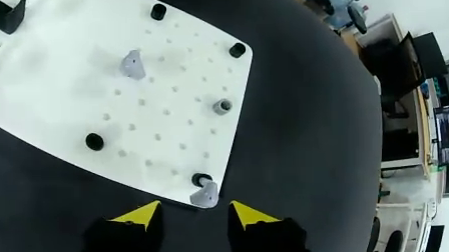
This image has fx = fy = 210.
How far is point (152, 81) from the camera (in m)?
0.158
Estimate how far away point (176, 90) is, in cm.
16.5
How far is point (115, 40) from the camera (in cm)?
15.0
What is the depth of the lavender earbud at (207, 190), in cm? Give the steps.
Physical span ≈ 1.8 cm
Opposite edges: (199, 207), (212, 181)
Span in the image = √((212 - 199)² + (207 - 181)²) = 29 px
Distance = focal length · physical span / span in the image = 210 · 1.8 / 29 = 13.0 cm
